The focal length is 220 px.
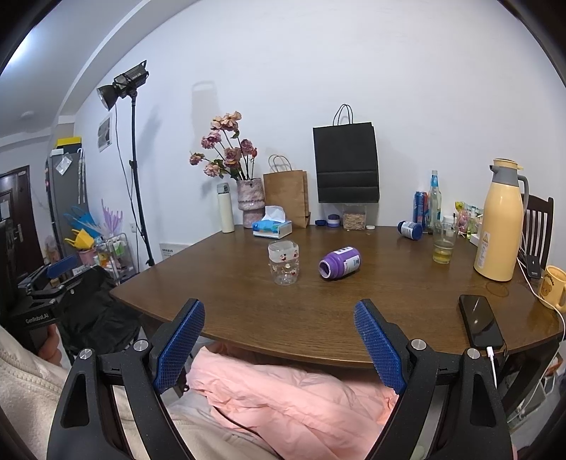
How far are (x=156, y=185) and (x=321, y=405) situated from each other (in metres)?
1.594

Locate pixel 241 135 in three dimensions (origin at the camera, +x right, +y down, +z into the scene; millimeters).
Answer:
(-202, -546, 1030)

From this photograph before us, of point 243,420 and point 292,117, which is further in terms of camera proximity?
point 292,117

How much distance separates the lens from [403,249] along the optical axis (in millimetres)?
620

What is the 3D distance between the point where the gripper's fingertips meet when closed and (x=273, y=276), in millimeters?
381

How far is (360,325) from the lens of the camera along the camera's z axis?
4.05 inches

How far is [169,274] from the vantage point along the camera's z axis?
0.601m

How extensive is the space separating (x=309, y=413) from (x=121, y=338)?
102.8 centimetres

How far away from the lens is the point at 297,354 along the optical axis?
0.291 metres

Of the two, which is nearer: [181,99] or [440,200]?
[440,200]

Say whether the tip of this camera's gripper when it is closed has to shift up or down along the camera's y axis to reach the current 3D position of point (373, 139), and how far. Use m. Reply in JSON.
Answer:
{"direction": "up", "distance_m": 0.417}

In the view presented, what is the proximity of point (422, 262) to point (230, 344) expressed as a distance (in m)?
0.533

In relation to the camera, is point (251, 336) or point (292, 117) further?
point (292, 117)

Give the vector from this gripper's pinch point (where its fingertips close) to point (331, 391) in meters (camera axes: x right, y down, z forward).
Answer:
(0.074, 0.182, 0.123)

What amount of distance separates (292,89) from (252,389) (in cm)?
111.8

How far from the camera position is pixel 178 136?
1.171 m

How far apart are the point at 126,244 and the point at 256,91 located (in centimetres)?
170.5

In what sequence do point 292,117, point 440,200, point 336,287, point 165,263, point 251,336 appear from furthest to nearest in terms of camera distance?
point 292,117 > point 440,200 > point 165,263 > point 336,287 > point 251,336

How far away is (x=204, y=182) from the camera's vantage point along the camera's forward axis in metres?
1.202

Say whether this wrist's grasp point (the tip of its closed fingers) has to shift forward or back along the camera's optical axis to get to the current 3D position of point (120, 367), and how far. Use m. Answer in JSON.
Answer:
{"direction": "back", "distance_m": 0.076}

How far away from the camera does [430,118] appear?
67.4 cm

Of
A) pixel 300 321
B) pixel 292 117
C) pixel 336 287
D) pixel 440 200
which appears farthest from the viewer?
pixel 292 117

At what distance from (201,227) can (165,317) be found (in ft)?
3.236

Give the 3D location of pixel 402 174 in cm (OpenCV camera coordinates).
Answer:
(54.1, -29.0, 81.7)

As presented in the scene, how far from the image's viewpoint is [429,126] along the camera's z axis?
2.265 ft

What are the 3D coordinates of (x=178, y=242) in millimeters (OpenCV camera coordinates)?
(-718, 15, 1432)

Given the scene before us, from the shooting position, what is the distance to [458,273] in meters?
0.424
